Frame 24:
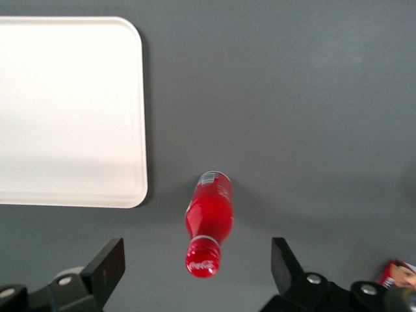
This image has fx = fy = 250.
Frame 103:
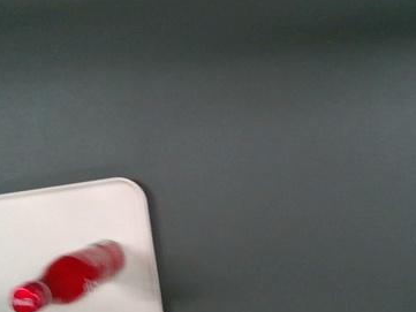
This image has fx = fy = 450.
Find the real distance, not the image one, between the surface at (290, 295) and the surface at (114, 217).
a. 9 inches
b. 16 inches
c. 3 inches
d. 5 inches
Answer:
a
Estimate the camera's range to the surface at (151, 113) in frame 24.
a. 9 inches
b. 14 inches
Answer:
b
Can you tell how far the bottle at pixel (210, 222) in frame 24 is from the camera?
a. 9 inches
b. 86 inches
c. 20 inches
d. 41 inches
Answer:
a
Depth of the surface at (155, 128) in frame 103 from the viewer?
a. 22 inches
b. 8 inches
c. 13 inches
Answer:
a
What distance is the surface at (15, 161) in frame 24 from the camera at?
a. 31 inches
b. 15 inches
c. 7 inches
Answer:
b
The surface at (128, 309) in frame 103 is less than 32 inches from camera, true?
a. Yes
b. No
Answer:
a
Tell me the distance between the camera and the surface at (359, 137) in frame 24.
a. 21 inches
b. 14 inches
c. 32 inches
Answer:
b
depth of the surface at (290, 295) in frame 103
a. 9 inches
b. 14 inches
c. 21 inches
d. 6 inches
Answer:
c
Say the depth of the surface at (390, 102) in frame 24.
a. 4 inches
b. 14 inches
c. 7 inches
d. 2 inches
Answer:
b
